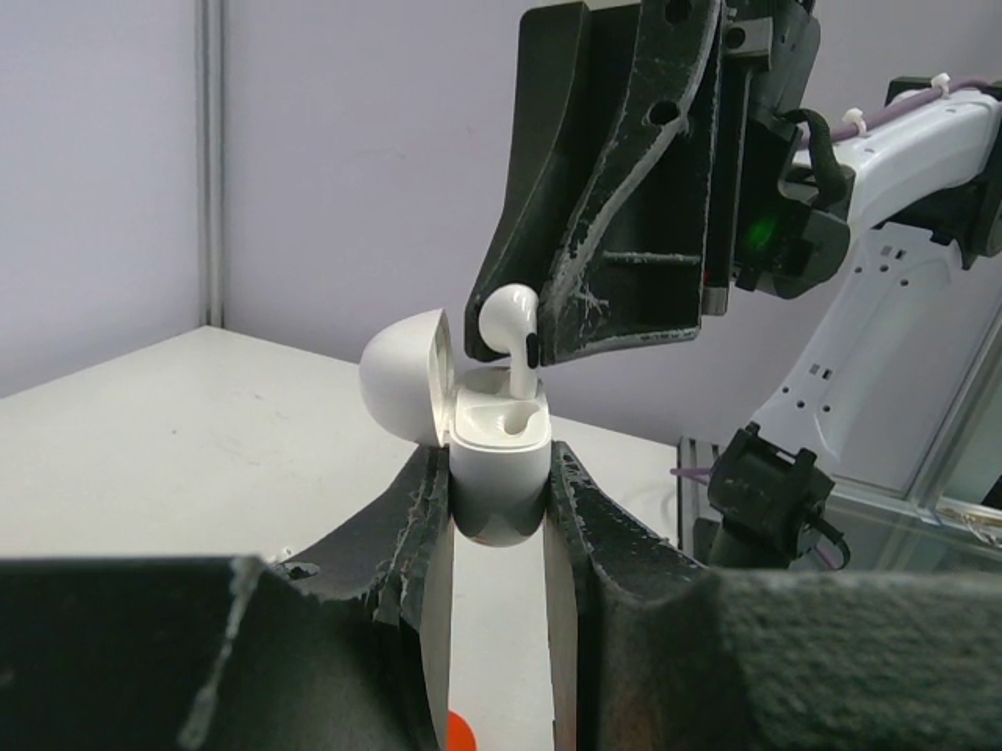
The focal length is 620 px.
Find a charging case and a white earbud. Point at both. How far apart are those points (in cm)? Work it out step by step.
Charging case: at (495, 434), depth: about 11.8 cm
White earbud: at (506, 313), depth: about 13.2 cm
Offset in the image plane: about 2.5 cm
Depth offset = 13.2 - 11.8 = 1.4 cm
Distance = sqrt(offset in the image plane^2 + depth offset^2) = sqrt(2.5^2 + 1.4^2) = 2.9 cm
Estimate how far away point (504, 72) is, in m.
0.74
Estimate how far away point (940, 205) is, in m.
0.43
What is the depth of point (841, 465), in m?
0.79
